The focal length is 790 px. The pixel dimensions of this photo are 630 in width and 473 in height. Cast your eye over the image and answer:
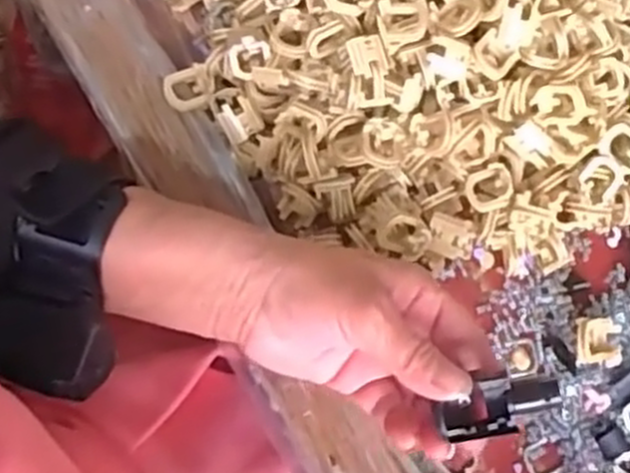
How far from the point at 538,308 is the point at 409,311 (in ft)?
0.332

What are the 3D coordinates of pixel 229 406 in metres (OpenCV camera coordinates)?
(-0.045, 0.093, 0.463)

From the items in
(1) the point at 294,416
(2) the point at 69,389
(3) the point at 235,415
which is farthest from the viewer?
(3) the point at 235,415

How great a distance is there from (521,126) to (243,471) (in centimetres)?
23.1

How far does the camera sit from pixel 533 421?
41.1 centimetres

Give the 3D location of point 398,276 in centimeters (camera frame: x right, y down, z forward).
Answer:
(3.7, 1.7, 34.8)

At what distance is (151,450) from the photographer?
0.405 m

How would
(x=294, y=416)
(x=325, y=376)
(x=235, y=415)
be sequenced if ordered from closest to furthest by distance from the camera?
(x=325, y=376) < (x=294, y=416) < (x=235, y=415)

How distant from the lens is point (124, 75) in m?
0.440

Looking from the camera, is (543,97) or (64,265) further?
(543,97)

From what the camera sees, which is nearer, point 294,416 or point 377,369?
point 377,369

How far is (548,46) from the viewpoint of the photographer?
0.392 metres

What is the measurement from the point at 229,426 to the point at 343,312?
158mm

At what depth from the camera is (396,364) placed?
326mm

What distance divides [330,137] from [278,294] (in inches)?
4.47

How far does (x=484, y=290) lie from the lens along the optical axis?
42.1 centimetres

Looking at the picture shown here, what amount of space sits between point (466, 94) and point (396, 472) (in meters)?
0.192

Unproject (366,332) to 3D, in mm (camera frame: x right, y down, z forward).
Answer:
(22, 39, 329)

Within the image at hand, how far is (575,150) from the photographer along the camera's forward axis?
0.397 m

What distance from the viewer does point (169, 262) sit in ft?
1.135

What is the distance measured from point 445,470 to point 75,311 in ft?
0.647

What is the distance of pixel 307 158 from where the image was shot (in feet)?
1.349
